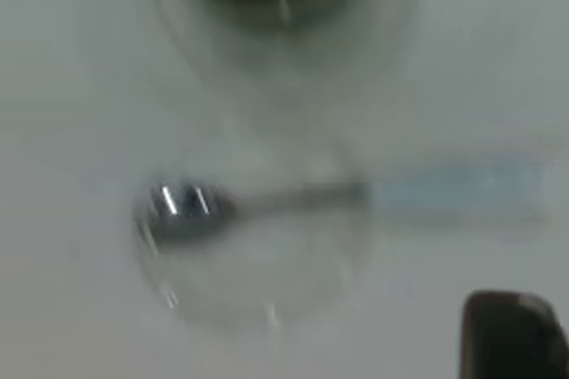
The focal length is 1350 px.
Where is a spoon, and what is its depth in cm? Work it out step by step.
Position in the image: (181, 210)
Endpoints: (136, 214), (532, 190)
Size in the image = sqrt((532 - 136)**2 + (214 - 190)**2) = 397 px
True size ~ 14.6 cm
Distance from the camera = focal length * true size / size in the image = 1350 * 14.6 / 397 = 49.6 cm
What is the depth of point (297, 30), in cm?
50.9
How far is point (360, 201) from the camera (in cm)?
50.0
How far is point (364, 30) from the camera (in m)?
0.538
